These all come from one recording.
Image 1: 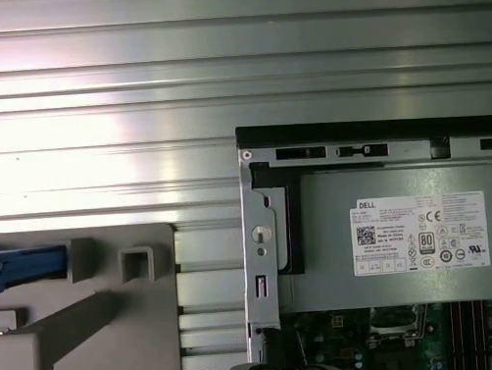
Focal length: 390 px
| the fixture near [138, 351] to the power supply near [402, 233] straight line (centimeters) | 27.1 |
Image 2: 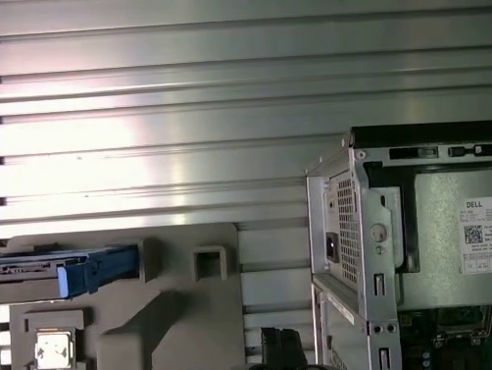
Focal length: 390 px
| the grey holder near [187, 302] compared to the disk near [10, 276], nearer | disk |
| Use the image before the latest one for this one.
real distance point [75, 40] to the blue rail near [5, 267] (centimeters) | 24.0 |
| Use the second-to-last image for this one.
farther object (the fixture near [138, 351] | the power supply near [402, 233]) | fixture |
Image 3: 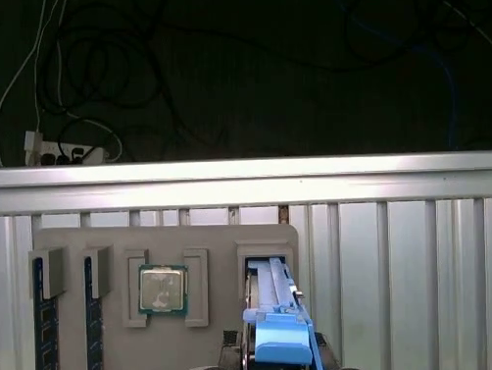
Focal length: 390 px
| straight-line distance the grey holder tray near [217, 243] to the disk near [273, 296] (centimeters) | 13.2 |
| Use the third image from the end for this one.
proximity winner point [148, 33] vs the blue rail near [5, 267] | blue rail near [5, 267] |
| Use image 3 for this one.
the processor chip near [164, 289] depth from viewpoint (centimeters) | 29.1 |
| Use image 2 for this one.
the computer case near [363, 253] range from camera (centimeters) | 19.9 |
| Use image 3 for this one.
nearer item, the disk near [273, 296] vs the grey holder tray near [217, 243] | disk |
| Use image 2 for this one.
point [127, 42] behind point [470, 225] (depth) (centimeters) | 17.4 |
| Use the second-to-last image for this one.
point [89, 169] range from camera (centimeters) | 37.8 |
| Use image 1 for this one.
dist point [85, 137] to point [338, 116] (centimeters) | 24.8 |
